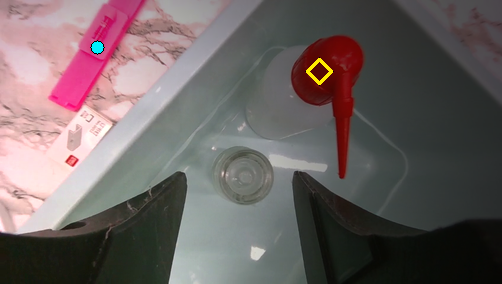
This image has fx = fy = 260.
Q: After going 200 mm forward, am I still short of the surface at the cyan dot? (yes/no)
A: No
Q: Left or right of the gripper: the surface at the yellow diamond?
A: right
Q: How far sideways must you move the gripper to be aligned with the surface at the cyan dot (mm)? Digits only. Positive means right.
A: -135
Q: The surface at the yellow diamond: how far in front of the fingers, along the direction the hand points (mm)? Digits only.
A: 31
